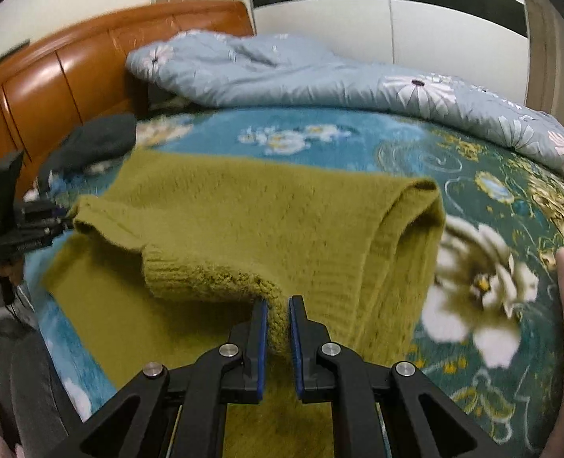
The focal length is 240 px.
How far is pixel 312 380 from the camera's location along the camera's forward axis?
63 mm

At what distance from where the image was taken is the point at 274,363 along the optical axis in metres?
0.122

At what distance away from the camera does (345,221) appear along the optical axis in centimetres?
18.6

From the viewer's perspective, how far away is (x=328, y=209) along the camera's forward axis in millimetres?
199

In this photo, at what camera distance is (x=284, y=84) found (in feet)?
1.944

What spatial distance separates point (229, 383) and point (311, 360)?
0.028 m

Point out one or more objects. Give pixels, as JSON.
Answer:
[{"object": "orange headboard", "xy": [58, 83]}]

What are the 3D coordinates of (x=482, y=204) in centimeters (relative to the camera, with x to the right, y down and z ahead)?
(26.0, -3.6, 23.3)

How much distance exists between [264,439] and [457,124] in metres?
0.612

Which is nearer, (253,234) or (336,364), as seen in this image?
(336,364)

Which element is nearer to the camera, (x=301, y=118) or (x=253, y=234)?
(x=253, y=234)

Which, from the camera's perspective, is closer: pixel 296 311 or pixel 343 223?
pixel 296 311

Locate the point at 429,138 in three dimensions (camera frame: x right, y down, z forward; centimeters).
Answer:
(28.2, -17.5, 38.0)

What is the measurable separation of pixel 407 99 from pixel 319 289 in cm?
51.1

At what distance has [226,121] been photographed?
1.915 feet

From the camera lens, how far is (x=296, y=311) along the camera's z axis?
0.099 metres

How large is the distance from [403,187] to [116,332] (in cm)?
26.2

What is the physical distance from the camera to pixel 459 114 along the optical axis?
0.380m
